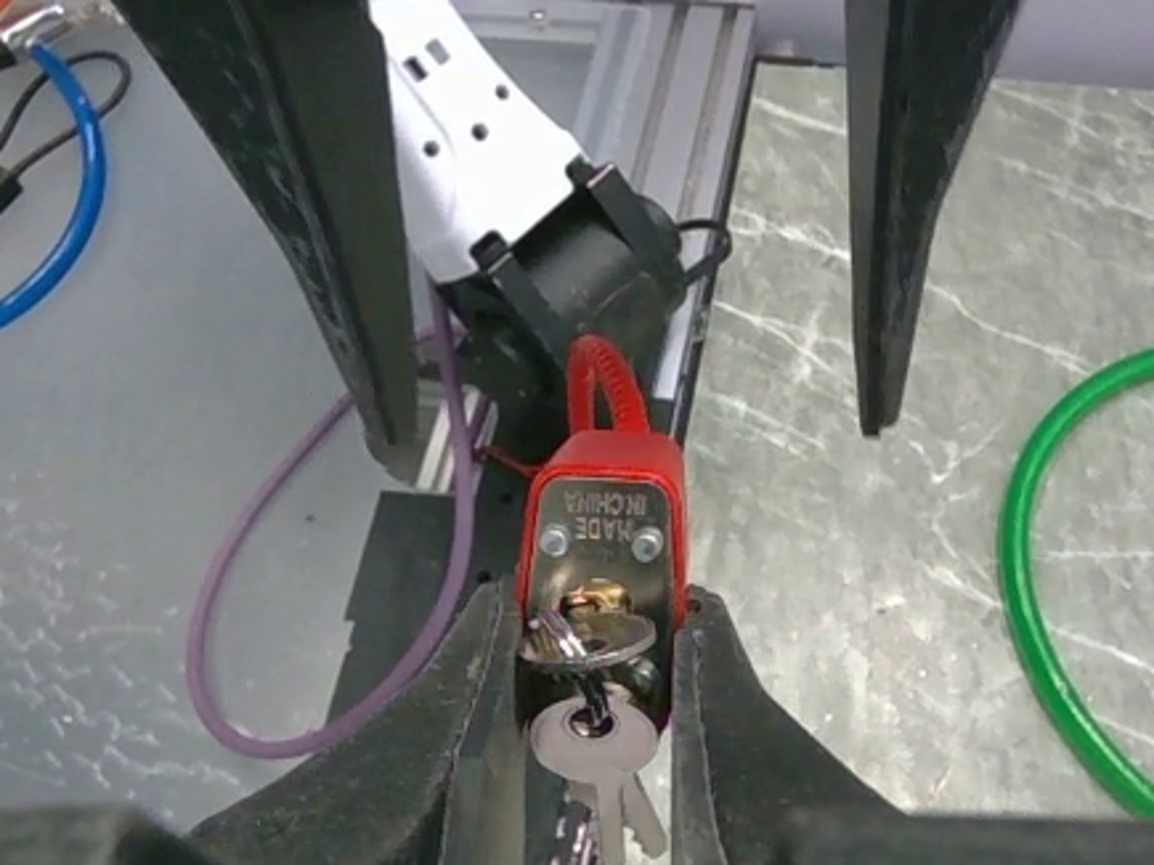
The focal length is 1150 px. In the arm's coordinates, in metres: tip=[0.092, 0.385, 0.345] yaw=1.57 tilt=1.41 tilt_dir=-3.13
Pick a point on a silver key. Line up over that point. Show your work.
Silver key: at (595, 757)
Going straight down, the gripper lands at: (607, 617)
Gap right in the image ~ 0.000 m
Gap up in the image ~ -0.022 m
Image right, in the arm's axes = (cos(yaw), sin(yaw)) = (cos(1.57), sin(1.57)) = (0.001, 1.000)
Image up, in the arm's axes = (-sin(yaw), cos(yaw)) = (-1.000, 0.001)
Move = gap right * image right + gap up * image up = 0.000 * (0.001, 1.000) + (-0.022) * (-1.000, 0.001) = (0.022, 0.000) m
Target = tip + move = (0.092, 0.385) + (0.022, 0.000) = (0.114, 0.385) m
Length of the move = sqrt(0.022**2 + 0.000**2) = 0.022 m
Lined up already (within 0.02 m)? 0.022 >= 0.02, so no
